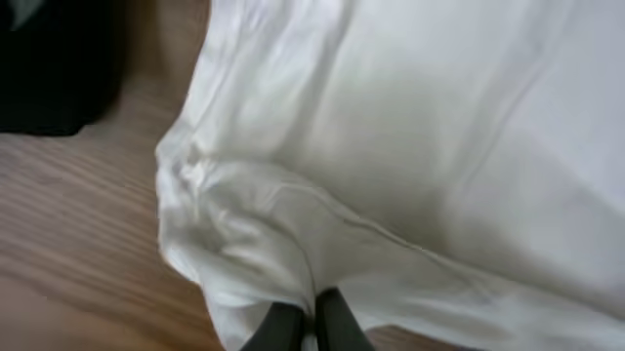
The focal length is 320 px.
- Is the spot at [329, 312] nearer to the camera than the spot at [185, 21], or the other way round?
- The spot at [329, 312]
